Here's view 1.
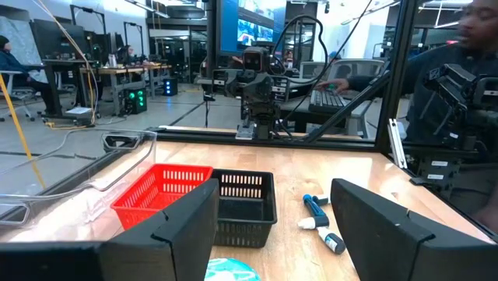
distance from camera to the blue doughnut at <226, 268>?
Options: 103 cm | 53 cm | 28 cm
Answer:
28 cm
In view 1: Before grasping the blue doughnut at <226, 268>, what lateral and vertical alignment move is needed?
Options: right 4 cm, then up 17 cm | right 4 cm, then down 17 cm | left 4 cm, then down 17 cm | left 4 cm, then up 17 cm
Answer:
left 4 cm, then down 17 cm
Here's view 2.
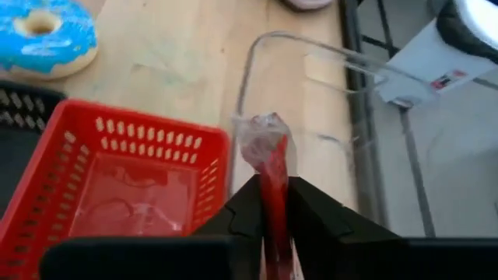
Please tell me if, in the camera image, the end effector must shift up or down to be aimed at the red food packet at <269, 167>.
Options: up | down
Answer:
up
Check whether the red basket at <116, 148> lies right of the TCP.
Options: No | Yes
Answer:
No
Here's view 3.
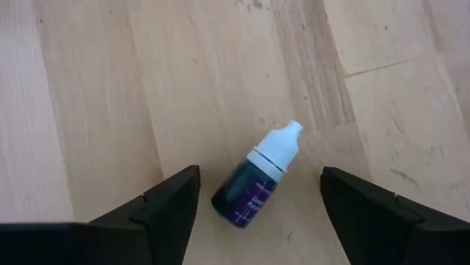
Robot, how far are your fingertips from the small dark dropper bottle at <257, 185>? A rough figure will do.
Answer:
1 cm.
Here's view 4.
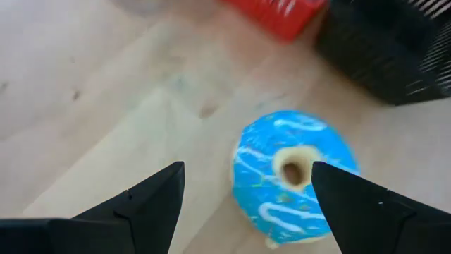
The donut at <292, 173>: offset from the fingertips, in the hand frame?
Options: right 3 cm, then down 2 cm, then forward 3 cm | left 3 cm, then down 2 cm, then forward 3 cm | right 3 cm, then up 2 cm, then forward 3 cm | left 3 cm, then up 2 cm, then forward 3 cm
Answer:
right 3 cm, then down 2 cm, then forward 3 cm
